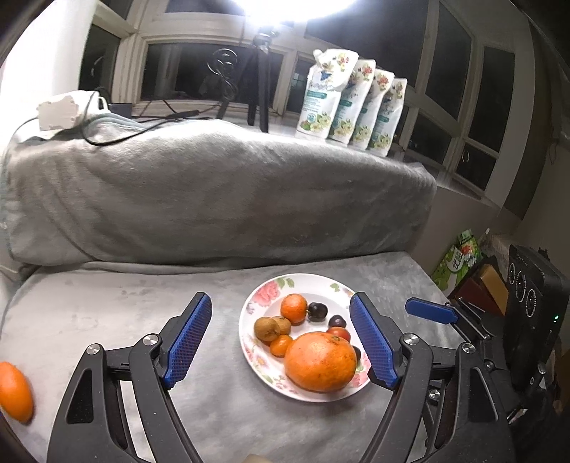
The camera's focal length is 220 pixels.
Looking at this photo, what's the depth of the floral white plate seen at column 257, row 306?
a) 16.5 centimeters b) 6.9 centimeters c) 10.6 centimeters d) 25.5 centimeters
d) 25.5 centimeters
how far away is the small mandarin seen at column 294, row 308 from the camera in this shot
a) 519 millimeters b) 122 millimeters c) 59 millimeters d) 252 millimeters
d) 252 millimeters
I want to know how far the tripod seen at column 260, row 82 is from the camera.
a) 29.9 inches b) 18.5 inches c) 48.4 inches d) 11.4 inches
d) 11.4 inches
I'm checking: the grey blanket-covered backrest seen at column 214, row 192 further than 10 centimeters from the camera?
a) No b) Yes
b) Yes
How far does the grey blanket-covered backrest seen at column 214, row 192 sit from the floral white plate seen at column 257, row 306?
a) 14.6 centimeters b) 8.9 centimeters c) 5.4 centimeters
a) 14.6 centimeters
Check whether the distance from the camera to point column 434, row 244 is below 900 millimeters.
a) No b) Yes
b) Yes
